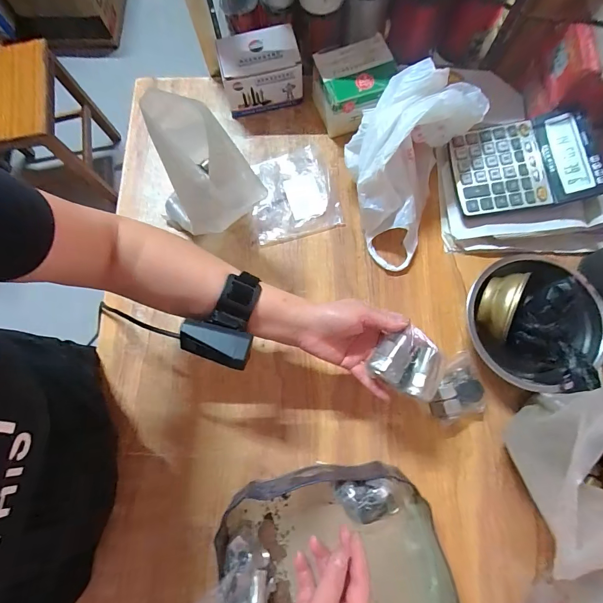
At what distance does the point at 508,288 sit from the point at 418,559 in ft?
1.151

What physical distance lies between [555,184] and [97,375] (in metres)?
0.674

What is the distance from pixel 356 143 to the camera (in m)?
0.467

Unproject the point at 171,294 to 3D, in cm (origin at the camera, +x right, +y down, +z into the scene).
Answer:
(-12.8, -0.7, 33.0)

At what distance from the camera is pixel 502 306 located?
40.3 centimetres

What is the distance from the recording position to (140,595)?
16.16 inches

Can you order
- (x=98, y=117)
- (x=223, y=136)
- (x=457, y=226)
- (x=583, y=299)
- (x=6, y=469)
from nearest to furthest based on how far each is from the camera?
(x=6, y=469) → (x=223, y=136) → (x=583, y=299) → (x=457, y=226) → (x=98, y=117)

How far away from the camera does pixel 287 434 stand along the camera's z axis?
447 millimetres

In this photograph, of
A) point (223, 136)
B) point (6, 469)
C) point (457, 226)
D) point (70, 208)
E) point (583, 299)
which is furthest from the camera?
point (457, 226)

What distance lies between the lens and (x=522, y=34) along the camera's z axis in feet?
1.663

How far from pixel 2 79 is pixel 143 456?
1.439 metres

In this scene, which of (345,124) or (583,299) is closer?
(583,299)

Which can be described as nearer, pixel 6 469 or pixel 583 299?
pixel 6 469

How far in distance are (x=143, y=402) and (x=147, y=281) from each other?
0.227 meters

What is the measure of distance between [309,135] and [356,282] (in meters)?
0.265

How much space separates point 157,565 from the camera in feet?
1.372

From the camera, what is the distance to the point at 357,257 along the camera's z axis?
1.655ft

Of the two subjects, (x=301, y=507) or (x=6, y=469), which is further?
(x=301, y=507)

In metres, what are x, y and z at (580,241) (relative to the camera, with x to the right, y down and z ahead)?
(0.417, -0.089, 0.500)

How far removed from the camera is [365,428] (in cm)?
44.8

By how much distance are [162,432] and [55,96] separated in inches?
55.94

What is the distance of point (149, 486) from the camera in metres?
0.435

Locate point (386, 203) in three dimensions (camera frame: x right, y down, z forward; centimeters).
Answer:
(11.6, -13.4, 45.9)
